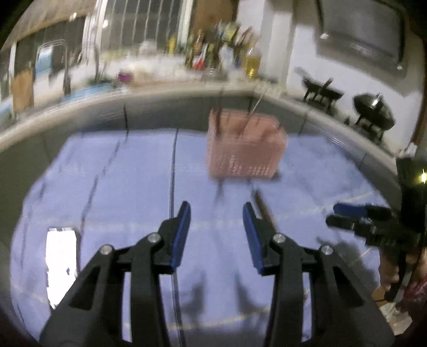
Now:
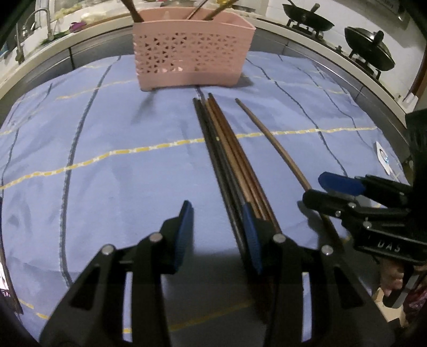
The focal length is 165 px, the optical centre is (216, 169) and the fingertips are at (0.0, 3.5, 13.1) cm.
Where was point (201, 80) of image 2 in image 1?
[250, 175]
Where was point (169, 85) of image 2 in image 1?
[229, 175]
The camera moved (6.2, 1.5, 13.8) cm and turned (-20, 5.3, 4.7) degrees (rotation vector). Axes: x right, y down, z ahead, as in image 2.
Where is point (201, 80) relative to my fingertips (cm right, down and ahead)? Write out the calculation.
In image 1: (250, 175)
Lens distortion: too large to triangulate
Estimated depth: about 21.5 cm
Right of the camera: about -2.2 cm
Down from the camera: about -13.0 cm
From the fingertips = (right, down, depth) - fingertips = (-2.2, -13.0, 21.5) - (0.0, 3.5, 13.1) = (-2.2, -16.5, 8.4) cm
Is that point where the fingertips would close? no
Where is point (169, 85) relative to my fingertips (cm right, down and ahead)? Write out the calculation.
In image 1: (229, 175)
Lens distortion: too large to triangulate
Estimated depth: about 20.6 cm
Right of the camera: about -6.7 cm
Down from the camera: about -12.0 cm
From the fingertips = (right, down, depth) - fingertips = (-6.7, -12.0, 20.6) - (0.0, 3.5, 13.1) = (-6.7, -15.5, 7.5) cm
Is that point where the fingertips would close? no
